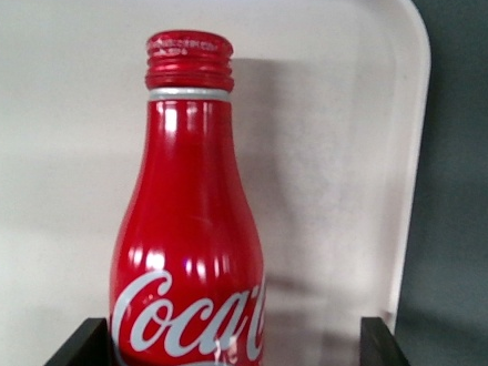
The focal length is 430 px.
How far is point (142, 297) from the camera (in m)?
0.127
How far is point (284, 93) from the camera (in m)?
0.174
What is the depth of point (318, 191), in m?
0.174
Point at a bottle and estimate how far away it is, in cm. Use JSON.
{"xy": [186, 297], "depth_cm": 12.6}
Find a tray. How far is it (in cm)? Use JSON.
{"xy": [21, 56], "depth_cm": 19.2}
